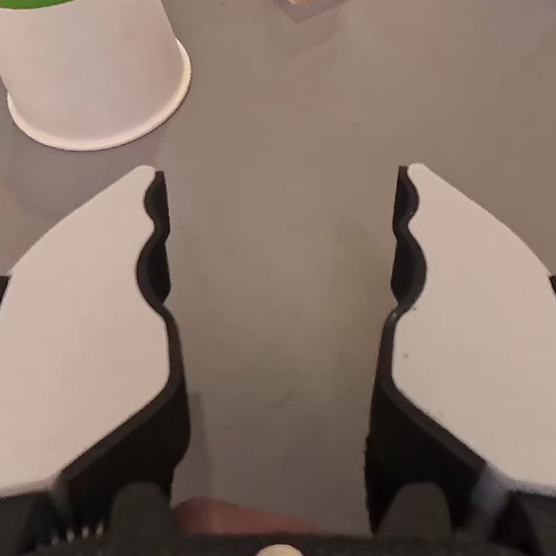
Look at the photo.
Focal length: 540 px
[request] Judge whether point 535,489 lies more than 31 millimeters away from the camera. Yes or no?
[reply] Yes.
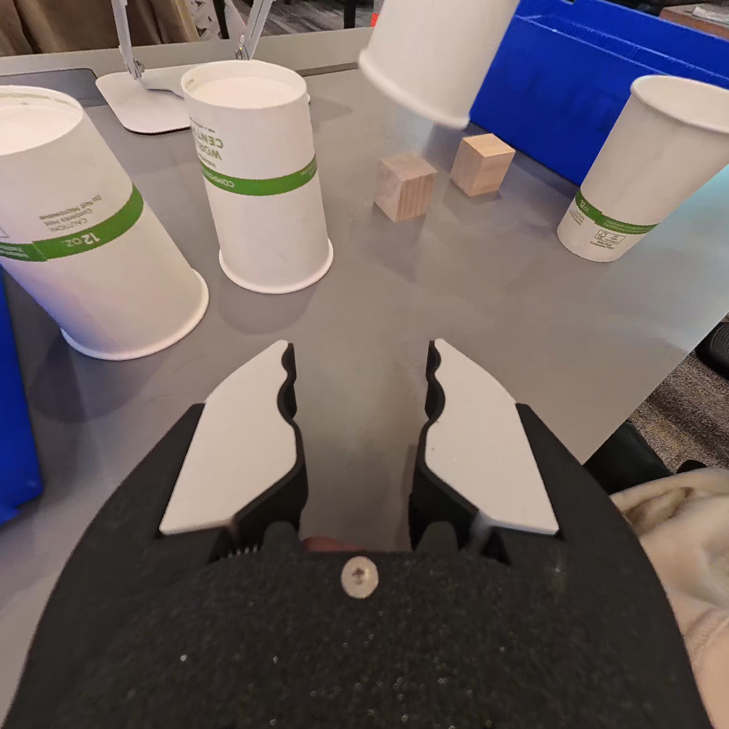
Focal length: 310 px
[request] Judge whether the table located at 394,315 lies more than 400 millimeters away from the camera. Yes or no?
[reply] No.
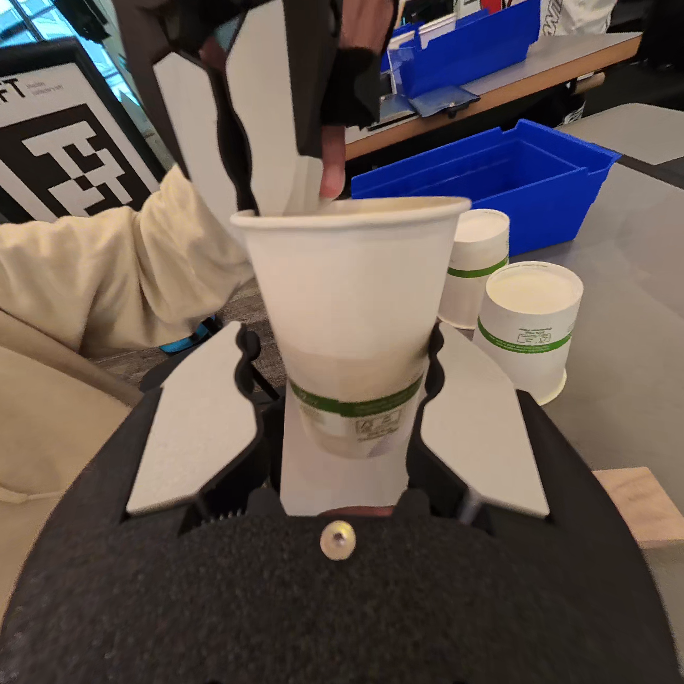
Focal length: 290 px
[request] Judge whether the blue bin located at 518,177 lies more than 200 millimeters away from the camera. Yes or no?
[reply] Yes.
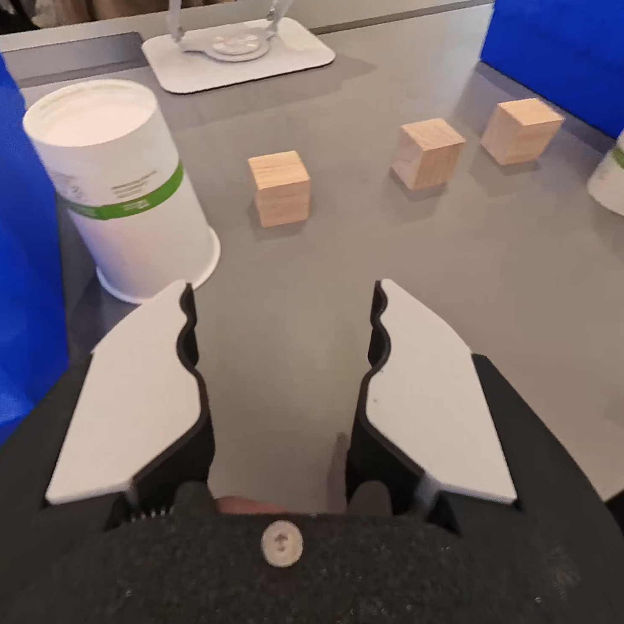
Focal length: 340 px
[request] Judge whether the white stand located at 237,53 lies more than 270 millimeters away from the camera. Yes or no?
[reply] Yes.
